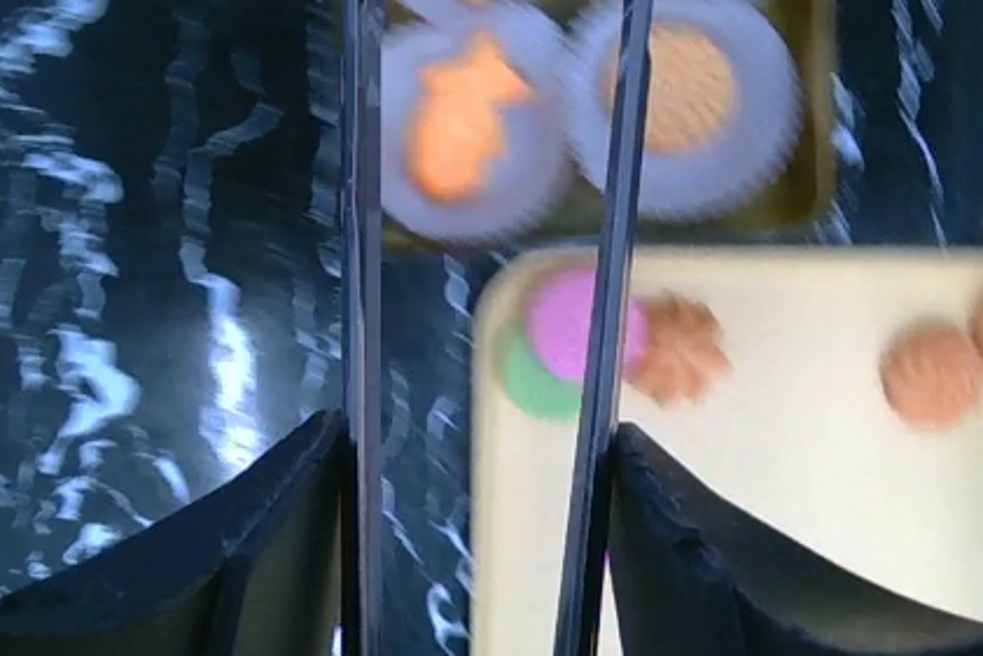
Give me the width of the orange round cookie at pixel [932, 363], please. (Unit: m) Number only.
0.039
